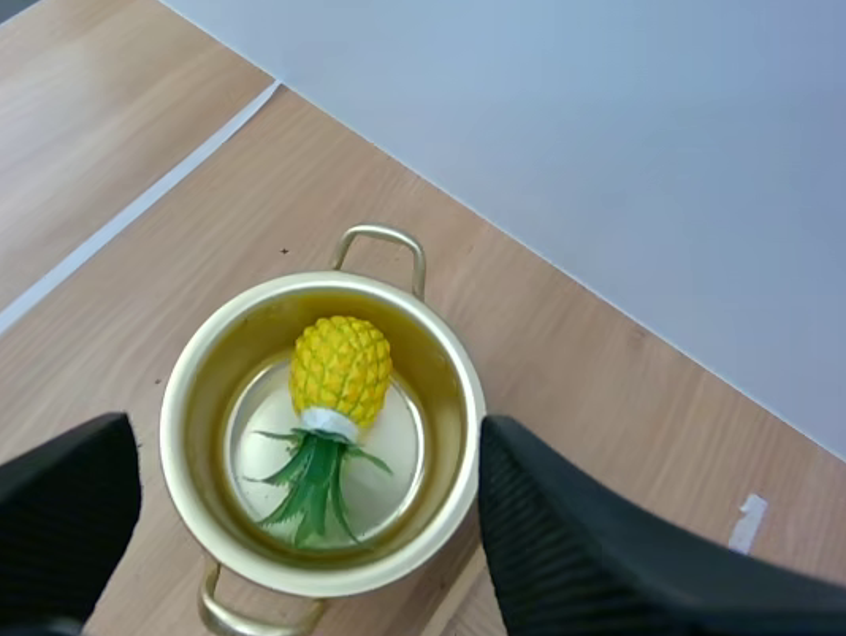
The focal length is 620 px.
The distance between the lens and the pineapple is 31.0 cm.
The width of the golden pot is 15.3 cm.
